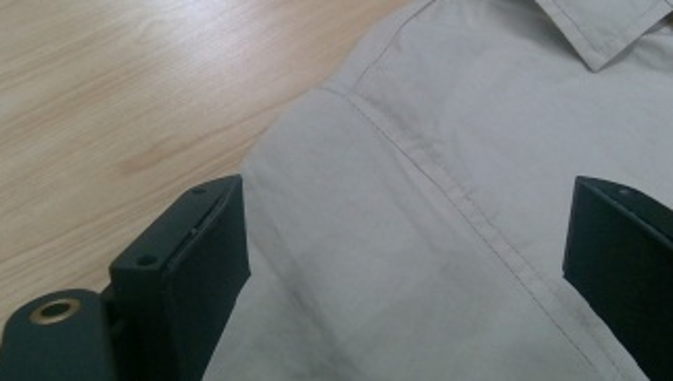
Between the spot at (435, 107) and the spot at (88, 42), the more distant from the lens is the spot at (88, 42).
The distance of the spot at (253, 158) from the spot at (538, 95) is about 102 mm.
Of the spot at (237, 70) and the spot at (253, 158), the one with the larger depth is the spot at (237, 70).
